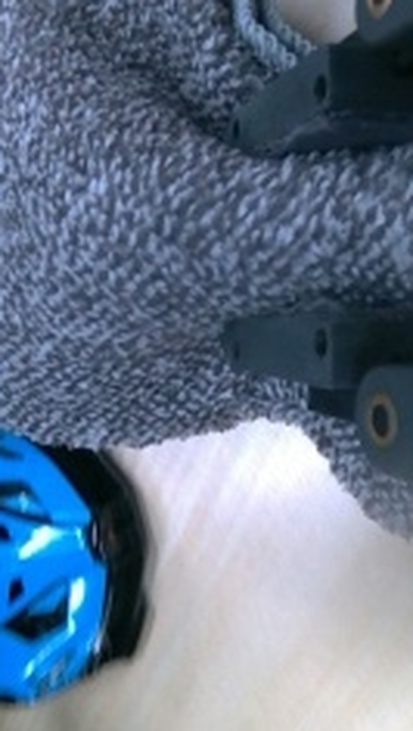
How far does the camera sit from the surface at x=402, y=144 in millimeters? 76 mm
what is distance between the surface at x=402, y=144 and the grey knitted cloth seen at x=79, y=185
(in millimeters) 44 mm
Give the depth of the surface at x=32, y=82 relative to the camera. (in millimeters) 98 mm
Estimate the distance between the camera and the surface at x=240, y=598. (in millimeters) 156 mm
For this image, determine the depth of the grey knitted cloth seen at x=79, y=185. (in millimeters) 94 mm
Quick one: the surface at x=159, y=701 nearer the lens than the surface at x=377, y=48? Nope
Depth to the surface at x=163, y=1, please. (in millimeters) 98 mm
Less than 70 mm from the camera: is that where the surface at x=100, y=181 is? Nope
